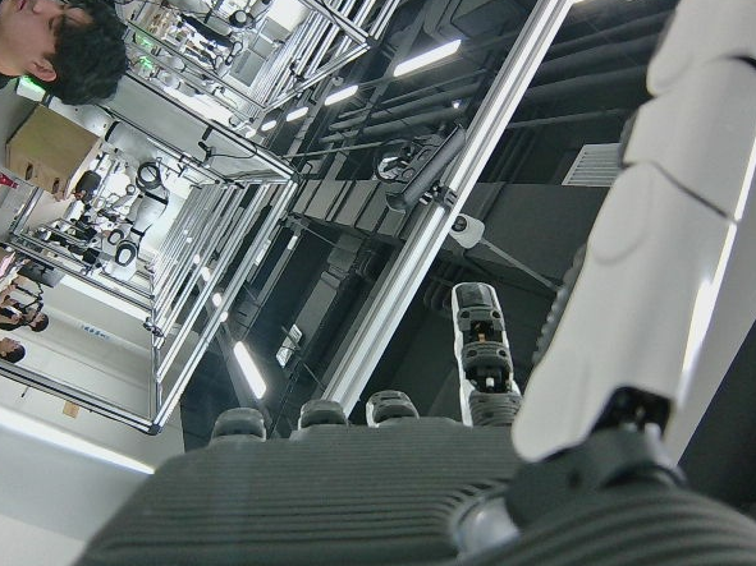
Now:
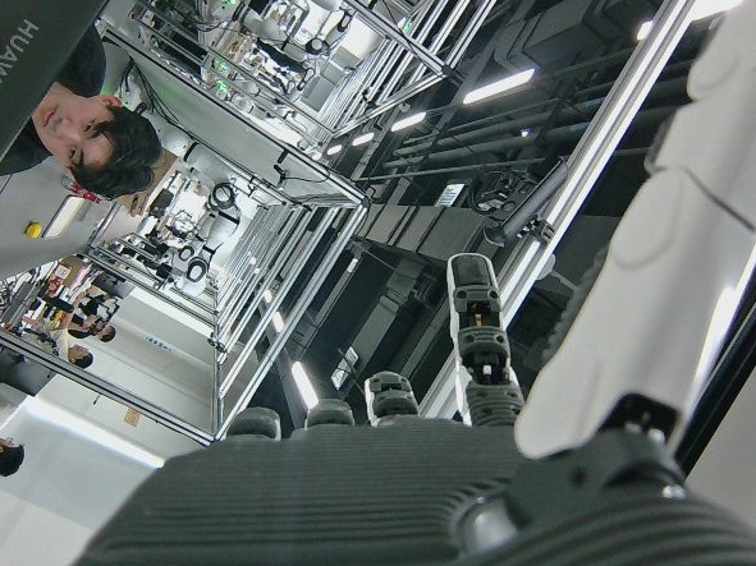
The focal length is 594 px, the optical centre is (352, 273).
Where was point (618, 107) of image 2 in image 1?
[514, 74]
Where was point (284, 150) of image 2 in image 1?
[208, 126]
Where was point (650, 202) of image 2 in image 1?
moved
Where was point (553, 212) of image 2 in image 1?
[455, 179]
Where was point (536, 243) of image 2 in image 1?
[440, 209]
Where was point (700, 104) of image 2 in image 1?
moved
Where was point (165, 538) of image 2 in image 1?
on the gripper
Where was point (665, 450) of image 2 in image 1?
on the gripper
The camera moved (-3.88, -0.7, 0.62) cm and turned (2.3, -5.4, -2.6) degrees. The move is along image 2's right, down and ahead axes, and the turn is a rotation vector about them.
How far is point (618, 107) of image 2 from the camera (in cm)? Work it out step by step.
In image 1: (514, 74)
Lens distortion: small
Corrected for the turn = (514, 74) rotated by (-2.3, 5.4, 2.6) degrees = (582, 103)
Parallax in x = 582 - 618 = -36 px
Pixels from centre = 582 - 352 = 230 px
Depth = (focal length × move right - pixels from centre × move ahead) / parallax = (594 × (-3.88) - 230 × 0.62) / (-36) = (-2304.72 - 142.6) / (-36) = -2447.32 / (-36) = 68.0 cm
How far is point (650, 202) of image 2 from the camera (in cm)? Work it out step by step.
In image 1: it moved, so can't triangulate
Depth ≈ 8.6 cm
